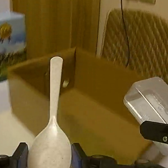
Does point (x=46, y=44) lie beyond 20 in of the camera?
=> Yes.
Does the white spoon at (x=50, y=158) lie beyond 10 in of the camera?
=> No.
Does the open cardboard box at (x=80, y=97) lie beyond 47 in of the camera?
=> No.
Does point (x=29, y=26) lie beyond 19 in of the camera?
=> Yes.
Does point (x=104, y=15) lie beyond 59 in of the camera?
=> No.
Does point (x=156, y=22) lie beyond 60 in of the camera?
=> No.
